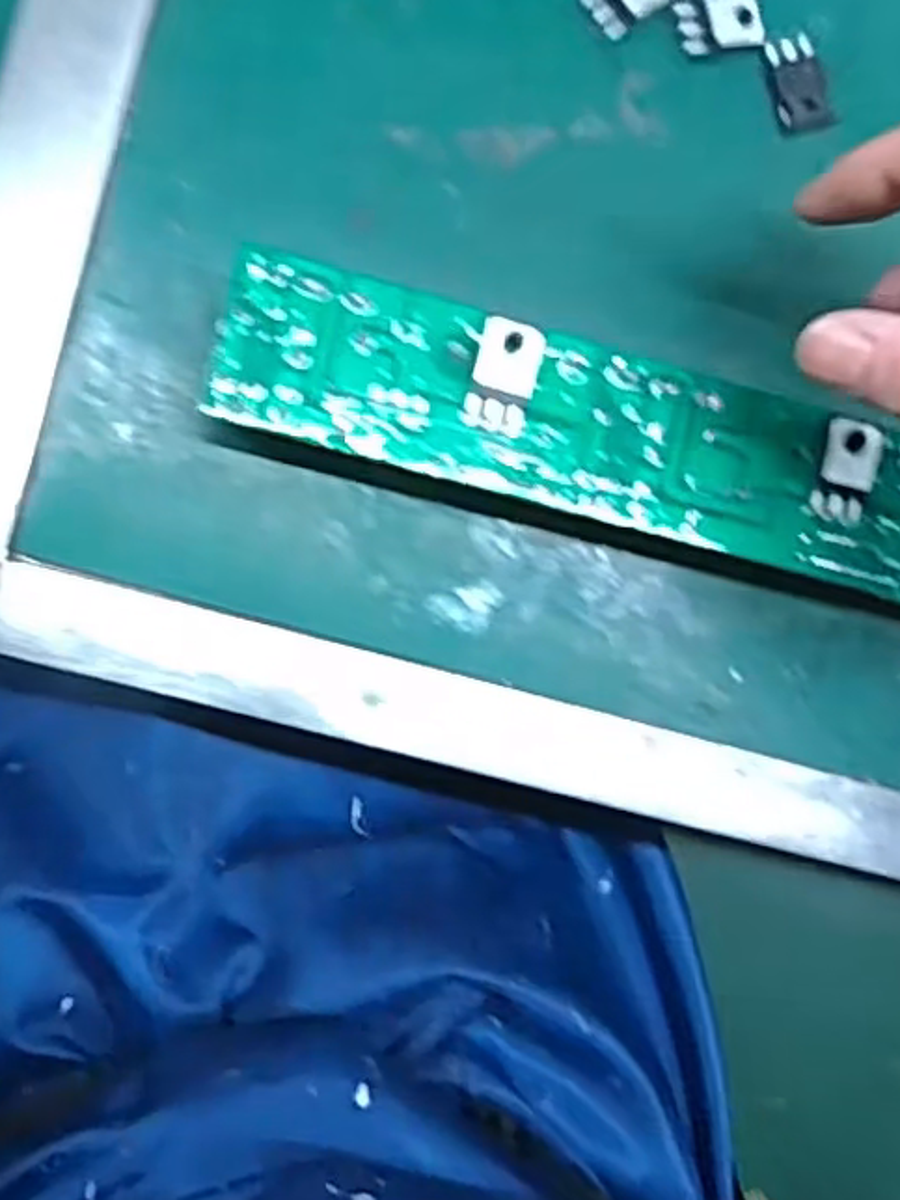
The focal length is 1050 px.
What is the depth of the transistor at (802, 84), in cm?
30.2
